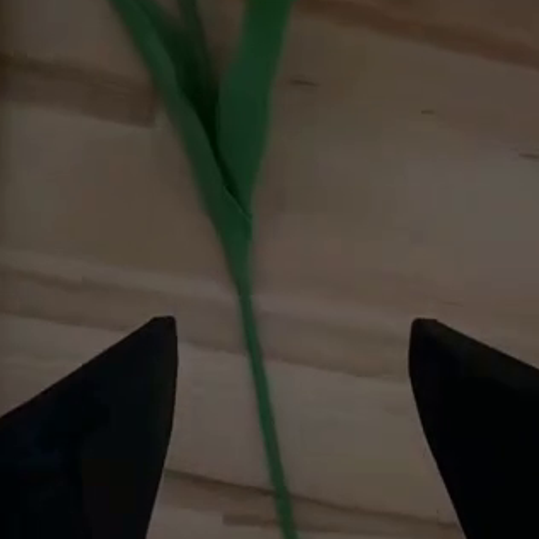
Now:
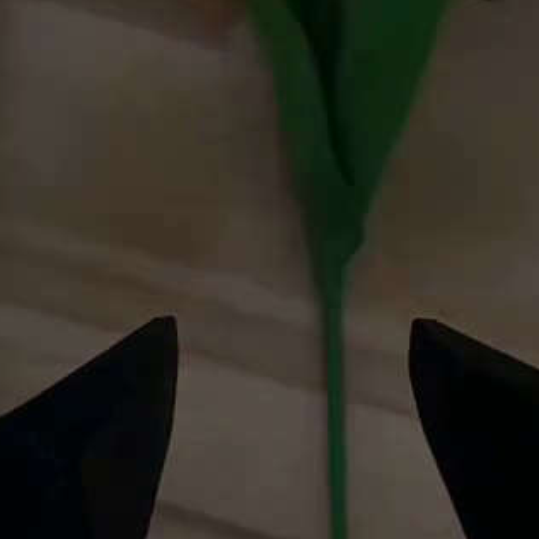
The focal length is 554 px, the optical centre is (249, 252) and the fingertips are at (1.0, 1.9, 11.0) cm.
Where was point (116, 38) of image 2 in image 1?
[80, 126]
